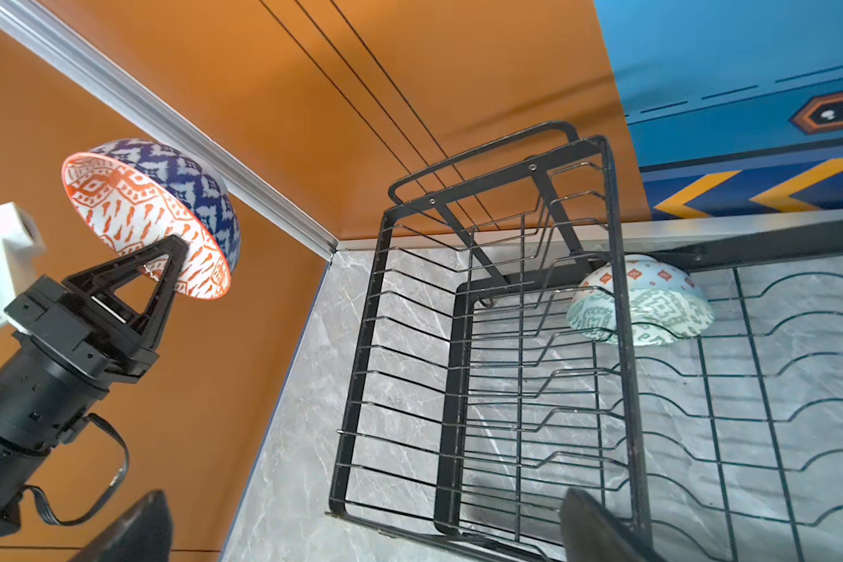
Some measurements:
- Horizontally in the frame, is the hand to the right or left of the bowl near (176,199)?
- right
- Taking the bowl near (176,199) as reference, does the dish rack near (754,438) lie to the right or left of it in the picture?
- right
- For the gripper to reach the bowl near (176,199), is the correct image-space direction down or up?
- up
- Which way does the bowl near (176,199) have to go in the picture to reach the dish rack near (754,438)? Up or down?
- down
